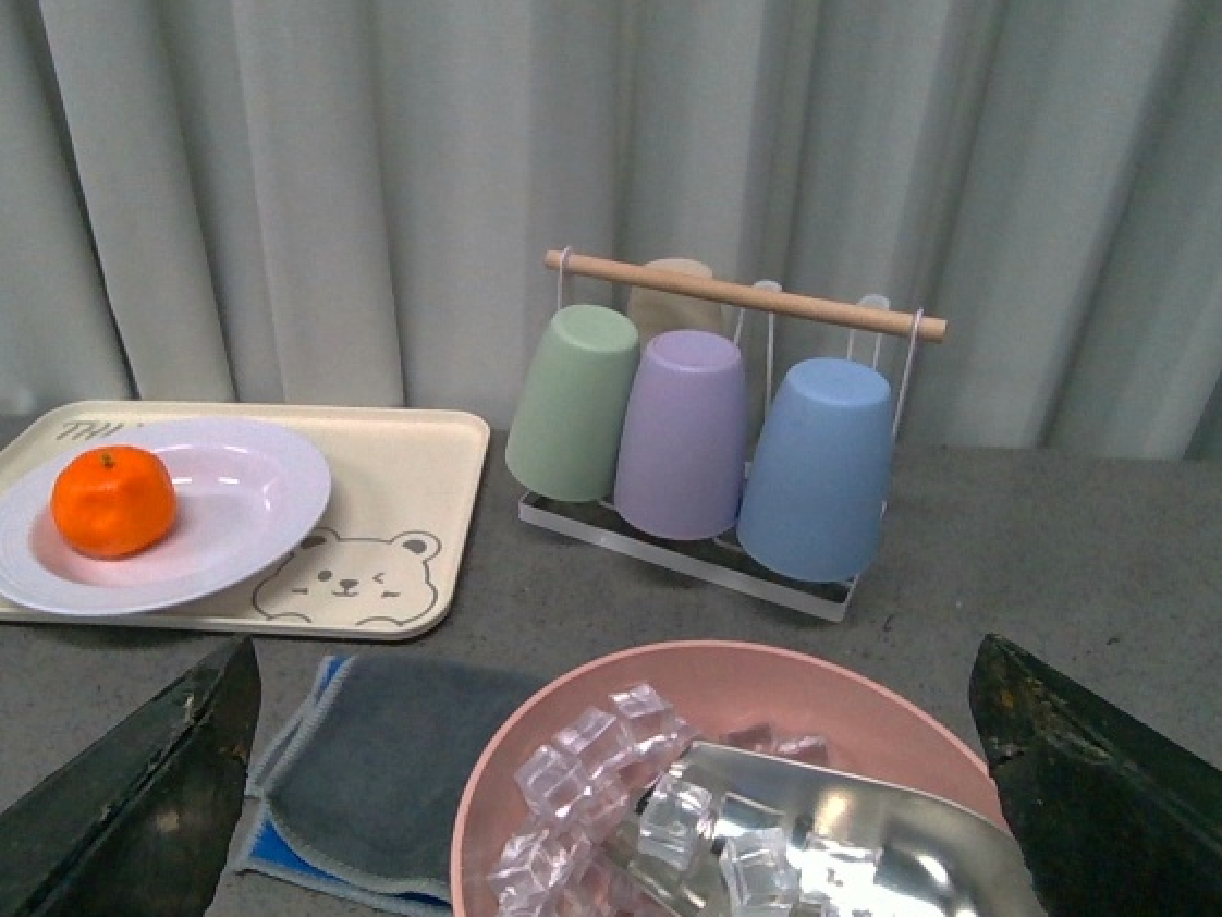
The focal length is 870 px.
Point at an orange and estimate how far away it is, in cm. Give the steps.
Pixel: (116, 495)
Edge pixels: (90, 449), (134, 551)
Apparent span = sqrt((134 - 90)^2 + (551 - 449)^2) = 111 px
True span: about 7.3 cm
Depth = focal length * true span / apparent span = 870 * 7.3 / 111 = 57.2 cm
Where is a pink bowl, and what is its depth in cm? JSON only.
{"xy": [726, 685], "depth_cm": 36.8}
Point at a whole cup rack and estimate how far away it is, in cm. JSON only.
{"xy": [715, 560], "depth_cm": 56.0}
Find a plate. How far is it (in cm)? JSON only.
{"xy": [251, 482], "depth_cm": 65.0}
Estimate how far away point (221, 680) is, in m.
0.09
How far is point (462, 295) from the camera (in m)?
0.69
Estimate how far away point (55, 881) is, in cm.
6.4
